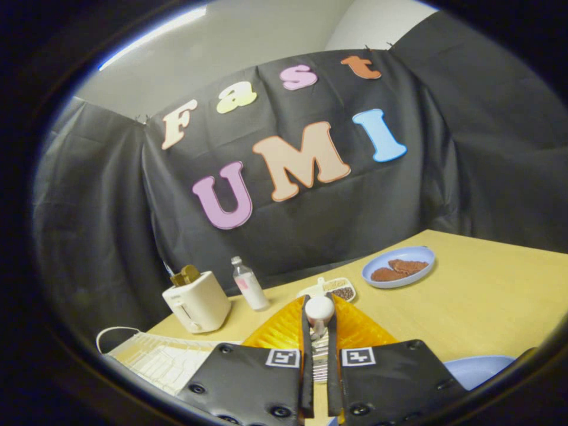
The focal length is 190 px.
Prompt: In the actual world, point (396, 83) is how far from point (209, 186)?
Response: About 113.7 cm.

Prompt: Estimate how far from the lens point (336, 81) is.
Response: About 77.1 cm.

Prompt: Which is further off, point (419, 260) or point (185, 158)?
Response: Point (185, 158).

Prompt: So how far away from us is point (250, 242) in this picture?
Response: About 86.4 cm.

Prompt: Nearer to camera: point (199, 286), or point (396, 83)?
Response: Point (199, 286).

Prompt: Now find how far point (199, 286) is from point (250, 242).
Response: About 41.0 cm.

